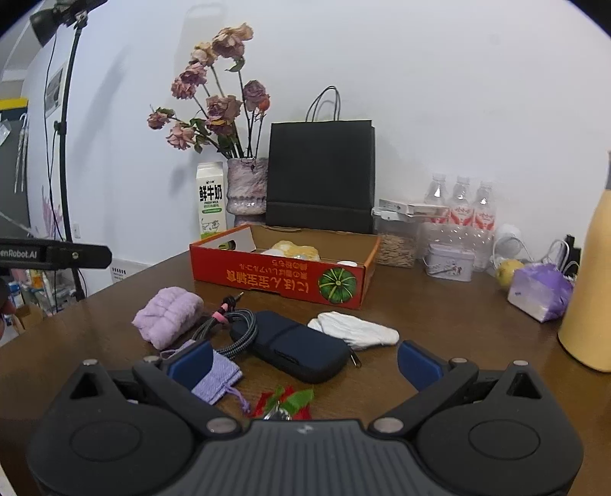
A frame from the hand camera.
Operator: The small purple pouch @ (216, 380) or the lilac rolled towel @ (168, 317), which one's closer?
Robot: The small purple pouch.
Operator: Which lies at the greater depth: the dark blue case @ (298, 345) or the purple tissue pack @ (540, 292)?
Robot: The purple tissue pack.
Operator: I want to know how far the red cardboard box @ (279, 279) is from the camera.
Robot: 455 mm.
Operator: Please compare the surface at (344, 215) and the surface at (269, 370) and say which is nearer to the camera.
Robot: The surface at (269, 370).
Operator: For my depth test, please say which of the white cloth @ (353, 328) and the pear @ (508, 271) is the farther object.
Robot: The pear.
Operator: Depth to the tin @ (449, 261), please.
Robot: 549 mm.
Operator: the surface at (91, 132) vs the surface at (122, 319), which is further away
Robot: The surface at (91, 132).
